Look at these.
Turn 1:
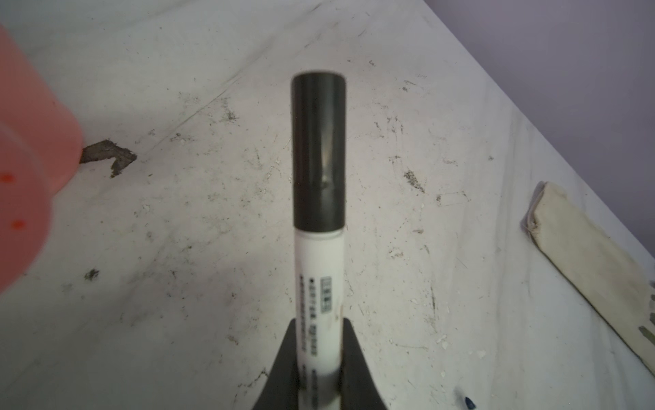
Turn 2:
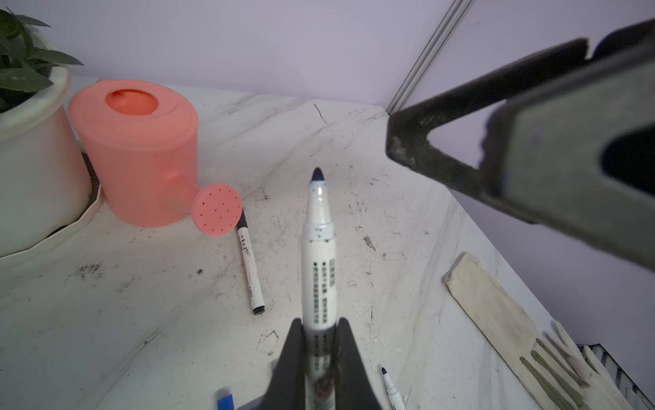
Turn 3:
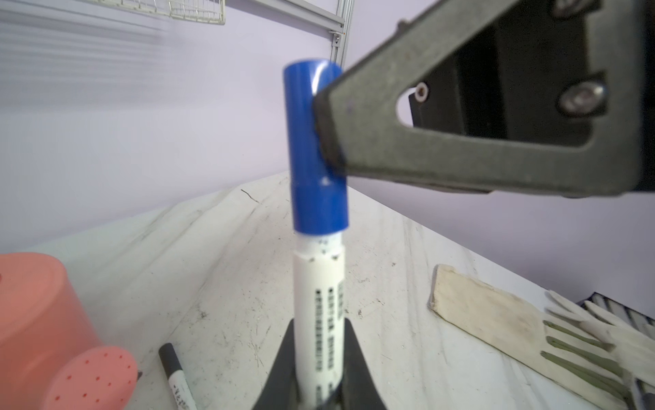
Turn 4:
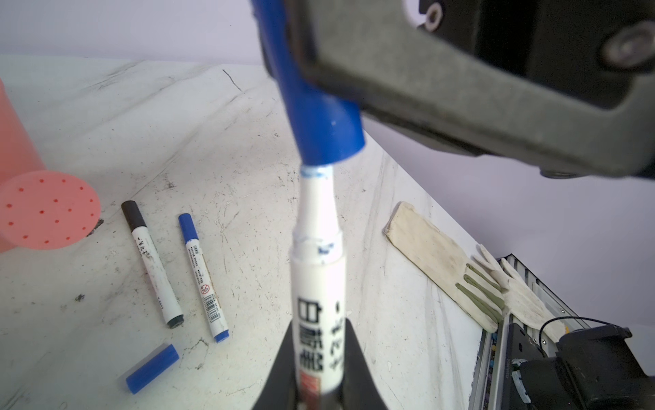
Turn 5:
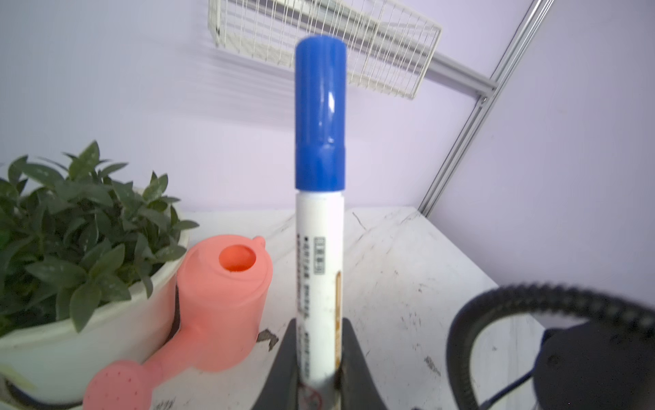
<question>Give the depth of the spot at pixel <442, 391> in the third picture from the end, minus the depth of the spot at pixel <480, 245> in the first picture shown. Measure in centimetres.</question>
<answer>4.1 cm</answer>
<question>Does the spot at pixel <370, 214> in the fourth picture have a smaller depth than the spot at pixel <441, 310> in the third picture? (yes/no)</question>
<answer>no</answer>
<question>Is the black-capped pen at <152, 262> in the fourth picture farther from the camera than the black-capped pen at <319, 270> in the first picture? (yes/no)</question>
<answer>yes</answer>
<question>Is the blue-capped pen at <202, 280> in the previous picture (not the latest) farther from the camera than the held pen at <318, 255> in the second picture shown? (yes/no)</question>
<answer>yes</answer>
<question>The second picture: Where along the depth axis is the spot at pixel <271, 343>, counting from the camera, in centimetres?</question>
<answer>25.5 cm</answer>
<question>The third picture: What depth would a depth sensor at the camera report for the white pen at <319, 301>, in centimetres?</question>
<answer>5.7 cm</answer>
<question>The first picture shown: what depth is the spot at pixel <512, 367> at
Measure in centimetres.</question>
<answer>18.9 cm</answer>
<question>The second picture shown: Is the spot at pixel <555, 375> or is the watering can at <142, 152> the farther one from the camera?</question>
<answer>the spot at pixel <555, 375></answer>
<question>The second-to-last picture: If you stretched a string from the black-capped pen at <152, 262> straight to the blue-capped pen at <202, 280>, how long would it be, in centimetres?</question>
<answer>4.9 cm</answer>
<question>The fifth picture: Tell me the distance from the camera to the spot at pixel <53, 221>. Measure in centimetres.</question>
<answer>15.4 cm</answer>
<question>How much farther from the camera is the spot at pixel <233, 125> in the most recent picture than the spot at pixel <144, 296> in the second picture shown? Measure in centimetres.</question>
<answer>18.4 cm</answer>
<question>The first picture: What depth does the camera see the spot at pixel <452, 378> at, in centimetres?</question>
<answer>16.8 cm</answer>
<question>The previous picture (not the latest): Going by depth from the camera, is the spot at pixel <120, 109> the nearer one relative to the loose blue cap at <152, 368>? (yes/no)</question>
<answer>no</answer>
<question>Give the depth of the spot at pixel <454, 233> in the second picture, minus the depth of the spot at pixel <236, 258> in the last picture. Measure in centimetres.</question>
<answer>23.2 cm</answer>
